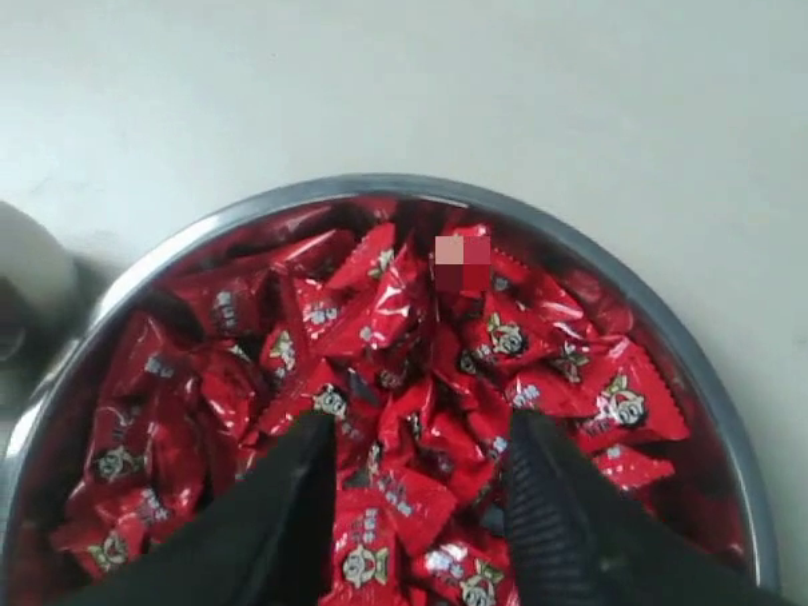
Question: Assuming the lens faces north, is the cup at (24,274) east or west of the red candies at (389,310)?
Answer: west

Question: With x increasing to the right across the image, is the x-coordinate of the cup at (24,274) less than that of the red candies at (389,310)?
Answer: yes

